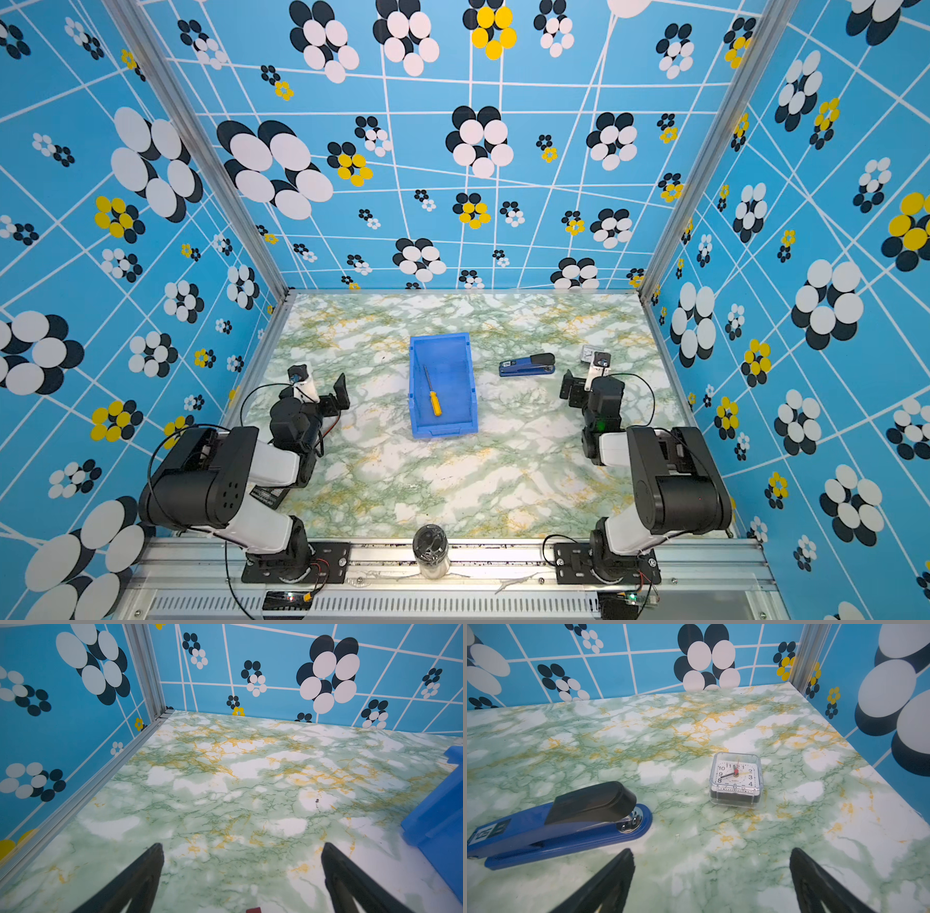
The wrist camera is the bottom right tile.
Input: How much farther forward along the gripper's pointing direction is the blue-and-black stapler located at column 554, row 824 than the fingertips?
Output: 4.0 cm forward.
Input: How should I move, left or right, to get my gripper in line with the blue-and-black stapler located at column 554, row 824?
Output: I'm going with left.
